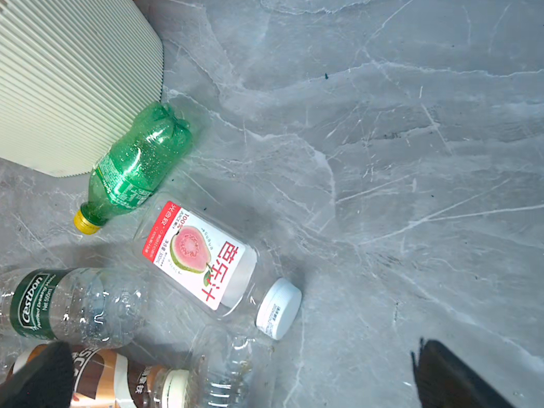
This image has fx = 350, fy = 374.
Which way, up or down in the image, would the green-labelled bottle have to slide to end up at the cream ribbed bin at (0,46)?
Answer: up
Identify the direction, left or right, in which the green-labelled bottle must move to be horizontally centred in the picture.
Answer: right
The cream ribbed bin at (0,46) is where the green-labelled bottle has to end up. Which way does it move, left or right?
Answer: left
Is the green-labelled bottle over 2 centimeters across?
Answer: yep
